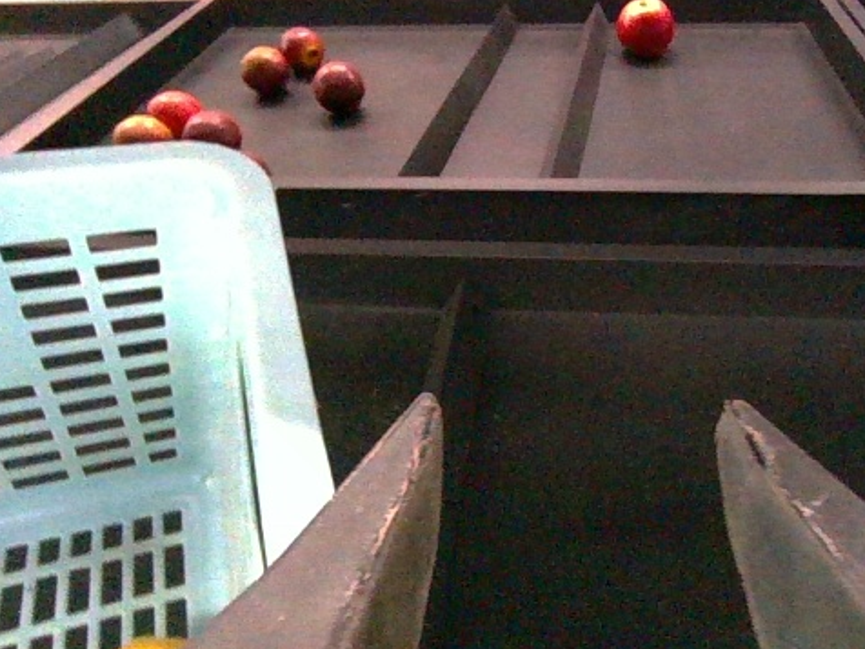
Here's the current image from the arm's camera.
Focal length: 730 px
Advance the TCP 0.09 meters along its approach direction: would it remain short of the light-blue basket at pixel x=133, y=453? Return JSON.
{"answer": true}

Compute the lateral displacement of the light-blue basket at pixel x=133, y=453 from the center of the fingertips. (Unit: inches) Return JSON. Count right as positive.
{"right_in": -8.2}

